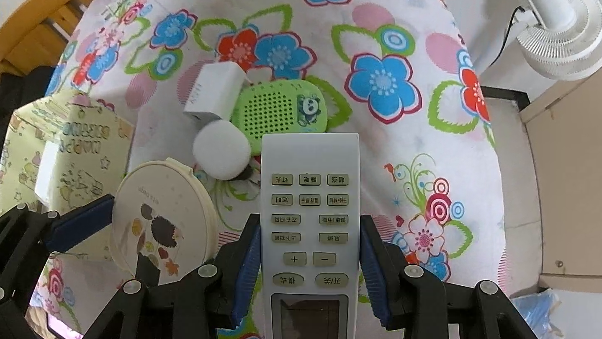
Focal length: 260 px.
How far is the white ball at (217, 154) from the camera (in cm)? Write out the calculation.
True size: about 4.7 cm
Endpoints: (203, 170), (240, 131)
Apparent size = sqrt((240 - 203)^2 + (170 - 131)^2) = 54 px
Distance = focal length * true size / apparent size = 260 * 4.7 / 54 = 22.6 cm
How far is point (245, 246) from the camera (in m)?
0.093
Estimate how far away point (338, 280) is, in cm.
10.4
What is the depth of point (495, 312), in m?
0.050
